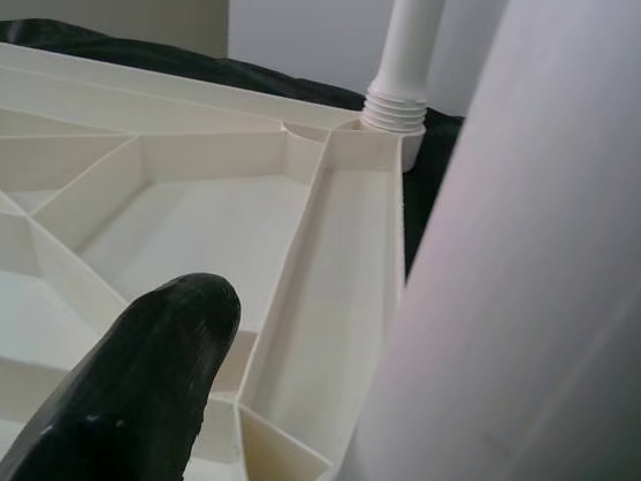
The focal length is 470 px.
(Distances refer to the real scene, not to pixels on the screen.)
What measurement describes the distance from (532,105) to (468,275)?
0.071 ft

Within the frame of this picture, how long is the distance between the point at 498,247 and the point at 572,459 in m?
0.030

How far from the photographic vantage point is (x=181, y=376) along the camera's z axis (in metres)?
0.069

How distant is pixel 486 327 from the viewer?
0.194 ft

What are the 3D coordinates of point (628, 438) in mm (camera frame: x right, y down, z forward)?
(39, 25, 58)

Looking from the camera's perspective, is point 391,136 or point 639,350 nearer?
point 639,350

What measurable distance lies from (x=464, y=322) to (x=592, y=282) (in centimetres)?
1.6

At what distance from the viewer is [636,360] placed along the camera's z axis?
0.054 metres

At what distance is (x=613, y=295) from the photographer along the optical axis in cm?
5.2

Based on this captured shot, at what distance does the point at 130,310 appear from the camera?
0.089 metres

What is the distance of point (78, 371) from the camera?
0.239 ft

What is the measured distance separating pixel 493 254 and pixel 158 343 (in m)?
0.049

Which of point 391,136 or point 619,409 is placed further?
point 391,136

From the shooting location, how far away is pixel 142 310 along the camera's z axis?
3.22 inches

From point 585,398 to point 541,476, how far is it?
13mm

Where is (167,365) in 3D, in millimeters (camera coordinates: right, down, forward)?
(-22, 18, 68)

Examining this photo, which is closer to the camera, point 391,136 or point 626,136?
point 626,136

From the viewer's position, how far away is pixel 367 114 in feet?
0.982

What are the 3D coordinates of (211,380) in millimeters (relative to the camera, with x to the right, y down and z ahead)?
(-18, 23, 79)

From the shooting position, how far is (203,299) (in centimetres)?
8.2
